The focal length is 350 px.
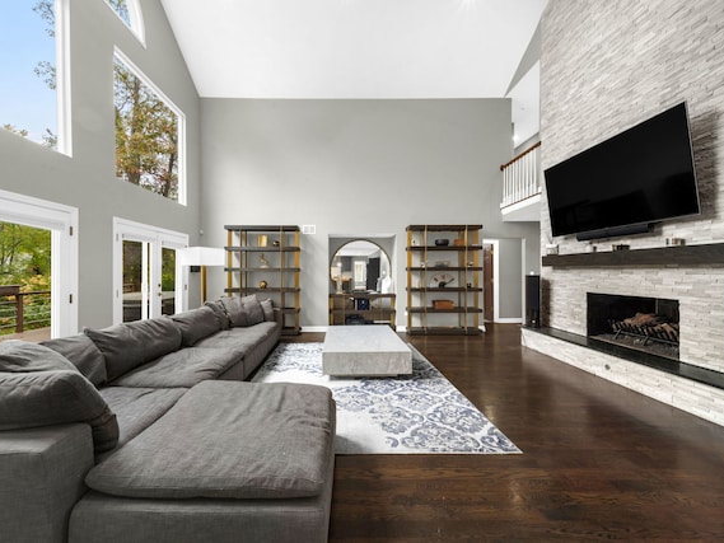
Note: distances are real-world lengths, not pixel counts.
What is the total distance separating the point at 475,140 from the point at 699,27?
13.2 feet

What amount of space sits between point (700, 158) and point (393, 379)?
11.2 feet

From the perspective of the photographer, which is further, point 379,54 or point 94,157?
point 379,54

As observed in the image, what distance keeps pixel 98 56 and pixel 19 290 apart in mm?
2780

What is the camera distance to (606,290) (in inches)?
169

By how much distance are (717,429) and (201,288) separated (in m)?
6.85

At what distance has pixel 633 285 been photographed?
3915 mm

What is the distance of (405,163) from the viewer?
707 centimetres

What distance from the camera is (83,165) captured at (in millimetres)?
3673

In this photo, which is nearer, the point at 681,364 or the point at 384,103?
the point at 681,364

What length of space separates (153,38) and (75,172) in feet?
9.72

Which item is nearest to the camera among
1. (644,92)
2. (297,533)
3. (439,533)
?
(297,533)

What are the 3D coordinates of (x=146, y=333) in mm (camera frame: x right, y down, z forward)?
(-1863, 538, 2967)

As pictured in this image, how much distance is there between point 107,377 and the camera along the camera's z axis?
2426mm

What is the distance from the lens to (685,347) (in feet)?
10.9

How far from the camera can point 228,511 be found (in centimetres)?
114

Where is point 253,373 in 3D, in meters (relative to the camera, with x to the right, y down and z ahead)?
(-1.24, 1.16, 3.98)

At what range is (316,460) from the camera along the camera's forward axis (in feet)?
4.47

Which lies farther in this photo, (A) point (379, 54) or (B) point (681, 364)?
(A) point (379, 54)

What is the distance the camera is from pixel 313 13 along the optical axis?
5640 mm

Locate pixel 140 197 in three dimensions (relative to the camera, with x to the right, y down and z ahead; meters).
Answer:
(-3.11, -1.04, 4.80)

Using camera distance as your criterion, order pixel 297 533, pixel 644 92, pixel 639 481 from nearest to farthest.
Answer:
pixel 297 533
pixel 639 481
pixel 644 92

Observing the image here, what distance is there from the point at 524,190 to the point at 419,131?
2.33 meters
